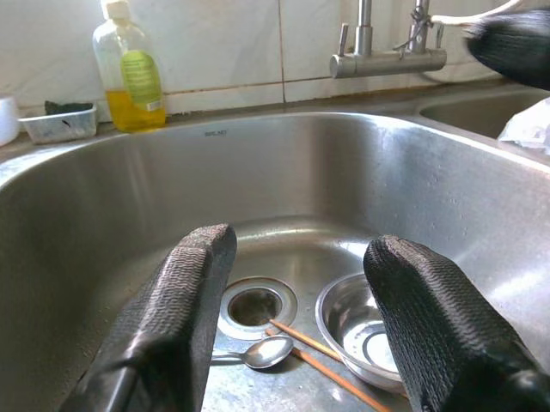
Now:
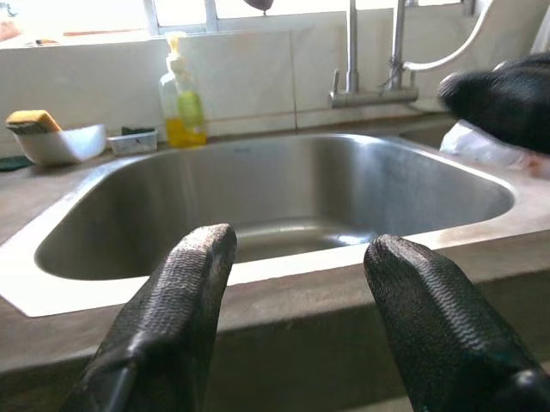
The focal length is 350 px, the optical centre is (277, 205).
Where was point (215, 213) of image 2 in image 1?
[180, 217]
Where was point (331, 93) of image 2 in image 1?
[335, 56]
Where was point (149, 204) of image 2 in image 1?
[85, 214]
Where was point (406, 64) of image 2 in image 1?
[435, 18]
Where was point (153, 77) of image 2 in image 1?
[85, 29]
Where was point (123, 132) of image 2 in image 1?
[47, 109]
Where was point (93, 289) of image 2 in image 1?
out of view
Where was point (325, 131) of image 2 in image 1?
[322, 107]
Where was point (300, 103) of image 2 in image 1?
[289, 69]
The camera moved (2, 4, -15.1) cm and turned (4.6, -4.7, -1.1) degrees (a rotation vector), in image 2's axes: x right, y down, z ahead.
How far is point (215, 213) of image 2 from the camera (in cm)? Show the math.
In image 1: (180, 217)
Lens distortion: small
With the camera's turn undone = (180, 217) rotated by (-4.6, 4.7, 1.1) degrees = (209, 243)
Shift in y = 243 - 213 = 30 px
Pixels from centre = 243 - 205 = 38 px
Depth = (focal length × move down - pixels from centre × move ahead) / shift = (350 × 4 - 38 × (-15.1)) / 30 = (1400 - (-573.8)) / 30 = 1973.8 / 30 = 65.8 cm
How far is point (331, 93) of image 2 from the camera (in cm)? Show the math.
In image 1: (335, 56)
Lens distortion: small
With the camera's turn undone = (335, 56) rotated by (-4.6, 4.7, 1.1) degrees = (365, 87)
Shift in x = 365 - 331 = 34 px
Pixels from centre = 365 - 277 = 88 px
Depth = (focal length × move right - pixels from centre × move ahead) / shift = (350 × 2 - 88 × (-15.1)) / 34 = (700 - (-1328.8)) / 34 = 2028.8 / 34 = 59.7 cm
